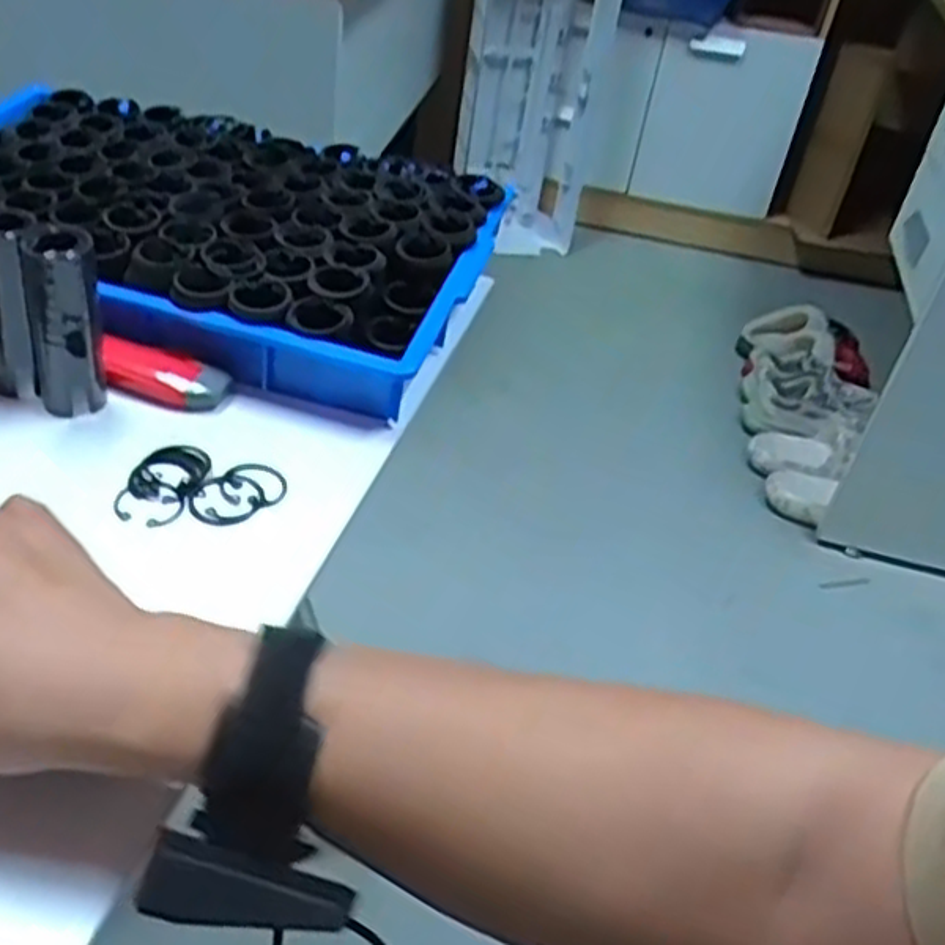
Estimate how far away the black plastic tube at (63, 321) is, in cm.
55.2
